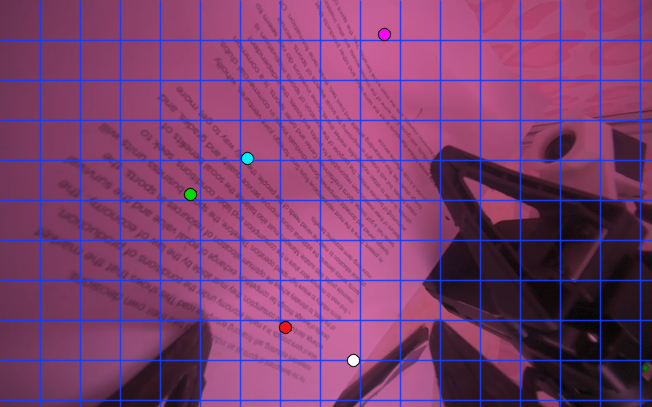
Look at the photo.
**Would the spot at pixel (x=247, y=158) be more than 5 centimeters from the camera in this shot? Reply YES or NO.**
YES

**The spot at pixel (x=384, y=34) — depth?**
It's 15.0 centimeters away.

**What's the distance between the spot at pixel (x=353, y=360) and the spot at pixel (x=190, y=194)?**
Around 14.6 centimeters.

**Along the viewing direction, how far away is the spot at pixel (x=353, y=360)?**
It's 15.8 centimeters away.

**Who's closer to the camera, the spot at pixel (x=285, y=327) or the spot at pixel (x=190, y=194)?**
The spot at pixel (x=190, y=194), I think.

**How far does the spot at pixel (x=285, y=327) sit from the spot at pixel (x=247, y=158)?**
Around 8.3 centimeters.

